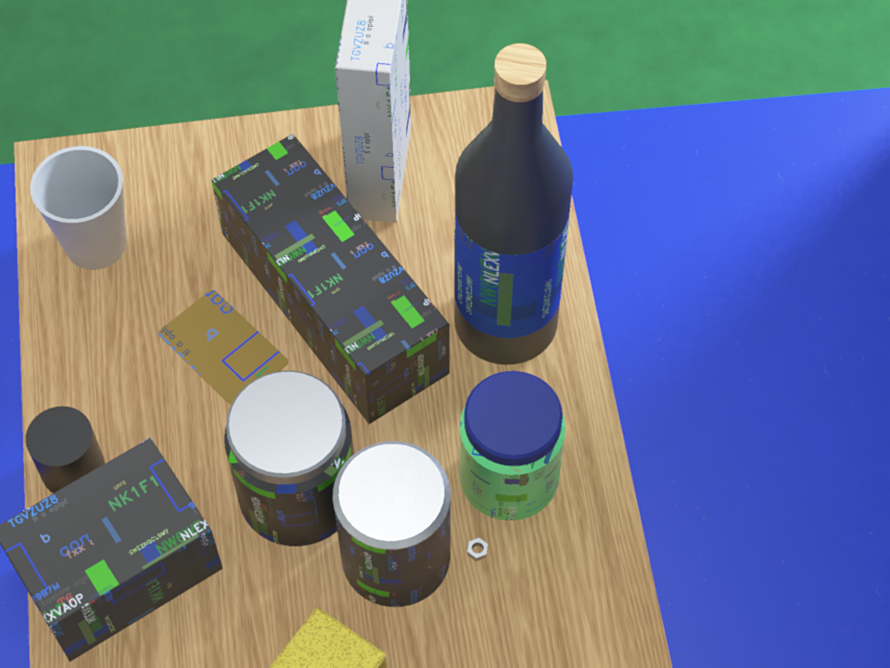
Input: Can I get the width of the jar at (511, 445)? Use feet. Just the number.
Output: 0.2
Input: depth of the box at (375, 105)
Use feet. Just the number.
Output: 4.0
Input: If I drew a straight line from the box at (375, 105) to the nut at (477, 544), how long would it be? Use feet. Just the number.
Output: 1.0
